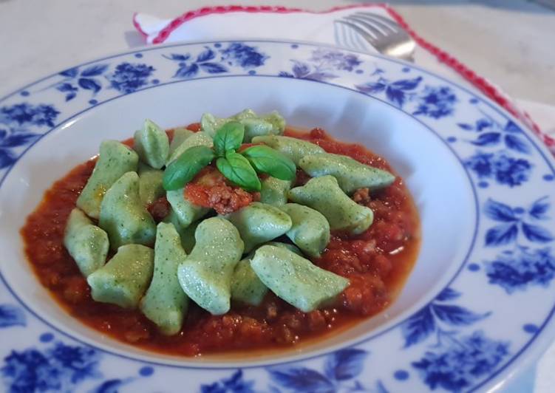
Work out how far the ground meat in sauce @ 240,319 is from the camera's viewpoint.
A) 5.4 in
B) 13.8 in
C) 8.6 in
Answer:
B)
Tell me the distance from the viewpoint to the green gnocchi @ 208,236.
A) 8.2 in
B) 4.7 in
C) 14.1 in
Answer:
C)
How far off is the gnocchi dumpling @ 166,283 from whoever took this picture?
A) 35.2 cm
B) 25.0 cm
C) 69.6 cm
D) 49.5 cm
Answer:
A)
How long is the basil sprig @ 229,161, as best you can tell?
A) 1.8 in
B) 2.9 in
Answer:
A)
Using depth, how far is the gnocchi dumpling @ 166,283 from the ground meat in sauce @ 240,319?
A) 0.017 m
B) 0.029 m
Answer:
B)
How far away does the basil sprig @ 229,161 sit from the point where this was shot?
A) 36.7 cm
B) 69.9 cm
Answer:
A)
